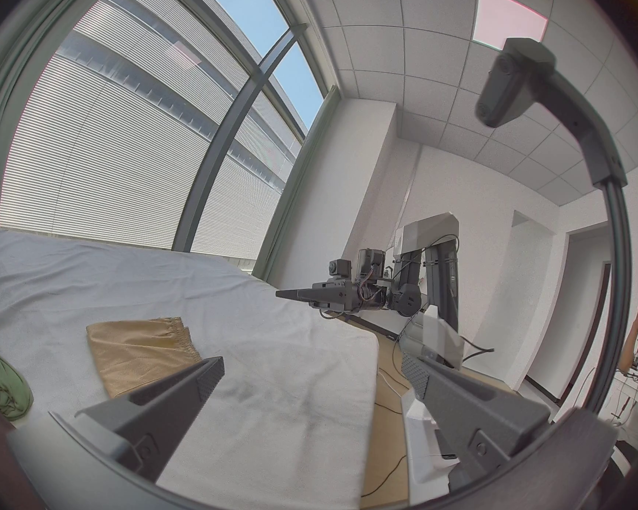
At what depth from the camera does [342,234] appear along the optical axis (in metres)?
2.109

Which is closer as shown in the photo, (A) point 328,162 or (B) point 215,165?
(B) point 215,165

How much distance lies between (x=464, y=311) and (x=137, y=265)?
3.371 m

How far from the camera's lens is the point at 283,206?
6.823 ft

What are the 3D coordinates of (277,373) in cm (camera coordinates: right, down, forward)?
(-11.6, 33.6, 47.7)

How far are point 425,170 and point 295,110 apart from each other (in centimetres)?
203.9

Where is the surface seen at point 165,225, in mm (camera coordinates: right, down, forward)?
(-1136, -230, 1164)

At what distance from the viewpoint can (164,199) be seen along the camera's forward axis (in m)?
1.088

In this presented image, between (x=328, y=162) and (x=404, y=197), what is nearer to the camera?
(x=328, y=162)

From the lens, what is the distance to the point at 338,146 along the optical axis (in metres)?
2.180

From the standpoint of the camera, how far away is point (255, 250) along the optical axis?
82.52 inches

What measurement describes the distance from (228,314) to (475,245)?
10.010 feet

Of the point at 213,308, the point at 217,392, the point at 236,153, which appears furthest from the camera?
the point at 236,153

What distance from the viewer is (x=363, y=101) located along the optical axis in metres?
2.175

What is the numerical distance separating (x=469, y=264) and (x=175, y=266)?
3.229 meters

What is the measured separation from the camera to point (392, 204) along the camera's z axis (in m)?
2.678

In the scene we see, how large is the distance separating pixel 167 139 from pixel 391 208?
106.00 inches

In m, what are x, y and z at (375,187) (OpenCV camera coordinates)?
(0.737, -0.882, 2.384)

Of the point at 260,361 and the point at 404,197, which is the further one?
the point at 404,197

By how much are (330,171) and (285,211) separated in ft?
2.333

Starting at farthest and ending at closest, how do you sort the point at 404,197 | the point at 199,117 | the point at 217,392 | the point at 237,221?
1. the point at 404,197
2. the point at 237,221
3. the point at 199,117
4. the point at 217,392

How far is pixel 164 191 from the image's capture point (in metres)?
1.068

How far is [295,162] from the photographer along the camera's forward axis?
2.084m
